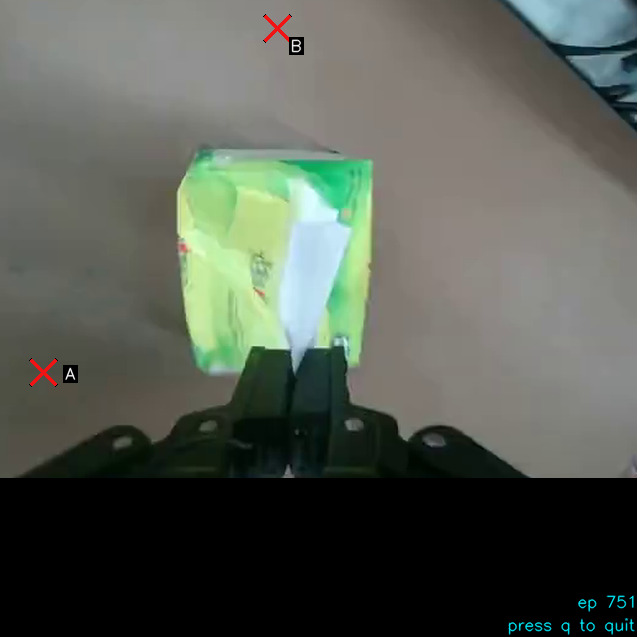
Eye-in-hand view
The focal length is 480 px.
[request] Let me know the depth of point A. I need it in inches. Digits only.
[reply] 12
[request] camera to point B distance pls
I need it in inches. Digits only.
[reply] 12
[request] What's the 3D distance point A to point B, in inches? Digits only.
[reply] 10
